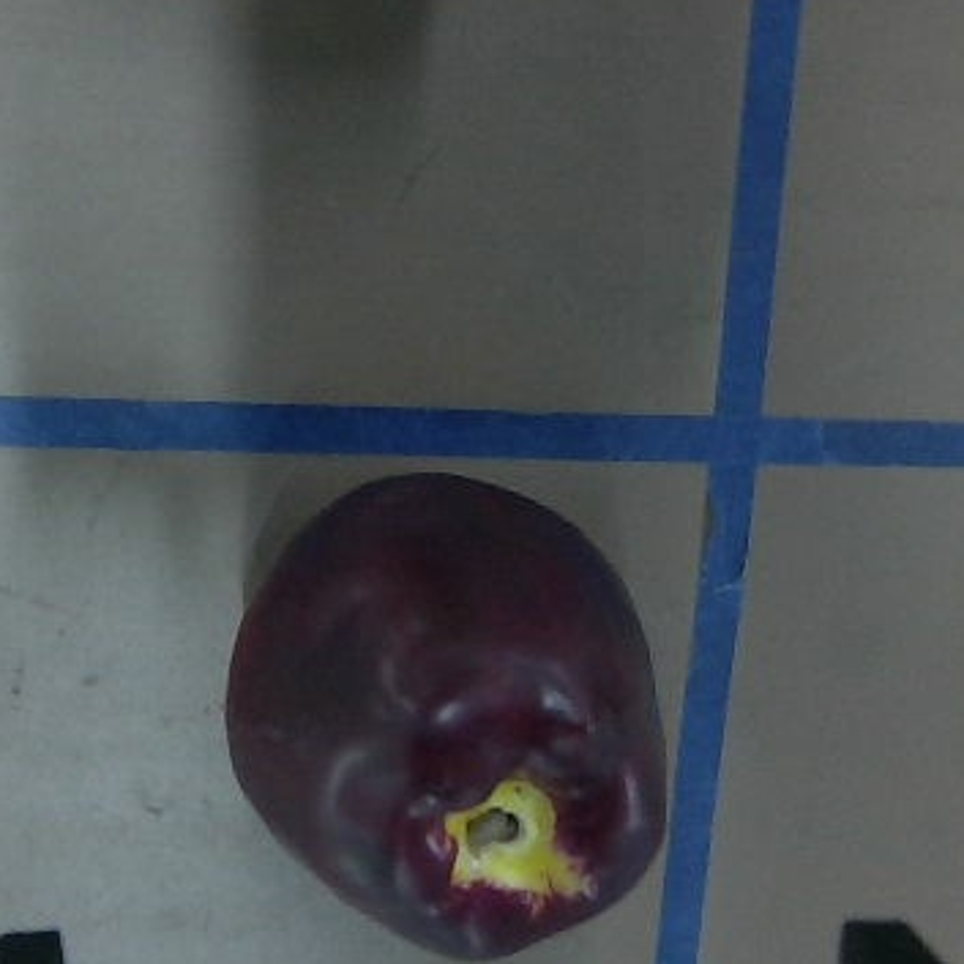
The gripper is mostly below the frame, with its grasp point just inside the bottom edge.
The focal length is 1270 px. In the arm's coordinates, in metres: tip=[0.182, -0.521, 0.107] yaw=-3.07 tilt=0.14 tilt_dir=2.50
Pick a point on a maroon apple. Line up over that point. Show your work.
Maroon apple: pixel (443, 719)
Spot straight below the gripper: (407, 839)
Offset right in the picture ≈ 0.005 m
Offset up in the picture ≈ 0.018 m
Picture right, in the arm's axes = (cos(yaw), sin(yaw)) = (cos(-3.07), sin(-3.07)) = (-0.997, -0.072)
Picture up, in the arm's axes = (-sin(yaw), cos(yaw)) = (0.072, -0.997)
Move = offset right × picture right + offset up × picture up = 0.005 × (-0.997, -0.072) + 0.018 × (0.072, -0.997) = (-0.004, -0.018) m
New position = tip + move = (0.182, -0.521) + (-0.004, -0.018) = (0.178, -0.539) m
Distance to move = √((-0.004)² + (-0.018)²) = 0.018 m
Already lined up (within 0.02 m)? 0.018 < 0.02, so yes
